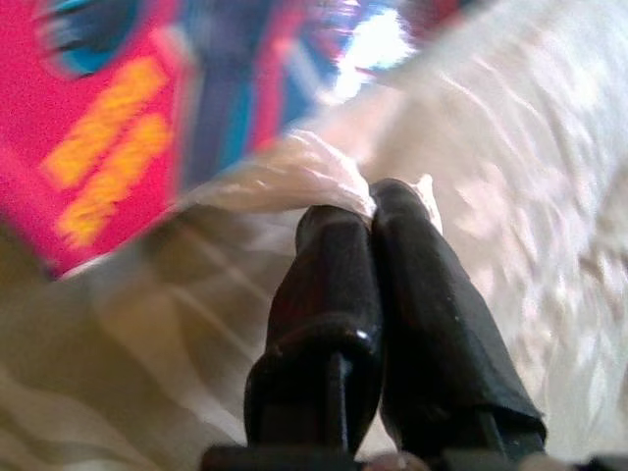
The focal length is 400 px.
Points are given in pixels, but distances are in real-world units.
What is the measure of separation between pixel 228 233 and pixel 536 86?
149 mm

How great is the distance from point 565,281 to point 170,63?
0.22m

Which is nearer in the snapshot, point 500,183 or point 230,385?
point 230,385

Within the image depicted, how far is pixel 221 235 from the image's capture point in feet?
0.29

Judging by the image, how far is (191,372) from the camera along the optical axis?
0.309ft

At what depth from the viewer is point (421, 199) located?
107 mm

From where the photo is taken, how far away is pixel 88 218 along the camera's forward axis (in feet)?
0.23

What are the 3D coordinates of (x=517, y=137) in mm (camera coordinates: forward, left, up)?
(162, -84, 39)

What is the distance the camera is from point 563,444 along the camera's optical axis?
24.3 cm

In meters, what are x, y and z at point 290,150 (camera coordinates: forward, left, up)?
(0.084, 0.005, 0.018)

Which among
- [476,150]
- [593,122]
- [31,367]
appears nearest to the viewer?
[31,367]

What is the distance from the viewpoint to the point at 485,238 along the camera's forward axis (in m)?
0.16

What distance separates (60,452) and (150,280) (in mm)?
44

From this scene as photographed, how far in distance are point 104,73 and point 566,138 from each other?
7.77 inches

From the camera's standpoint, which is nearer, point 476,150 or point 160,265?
point 160,265

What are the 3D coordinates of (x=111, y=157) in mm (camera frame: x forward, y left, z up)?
(70, 36, 13)

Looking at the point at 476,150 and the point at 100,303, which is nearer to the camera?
the point at 100,303

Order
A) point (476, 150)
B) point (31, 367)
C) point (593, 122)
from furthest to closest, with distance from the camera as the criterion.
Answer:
point (593, 122), point (476, 150), point (31, 367)

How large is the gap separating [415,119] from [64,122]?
0.09 m

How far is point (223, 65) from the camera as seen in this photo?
0.250ft

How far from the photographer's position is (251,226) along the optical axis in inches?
3.60

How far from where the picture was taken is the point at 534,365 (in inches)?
8.10
